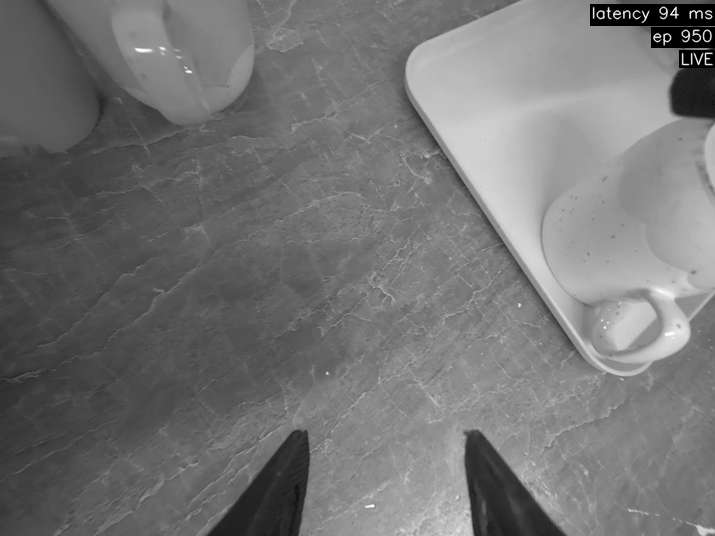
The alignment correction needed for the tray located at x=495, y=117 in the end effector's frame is 9 centimeters right and 8 centimeters up.
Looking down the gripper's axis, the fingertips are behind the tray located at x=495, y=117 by 20 centimeters.
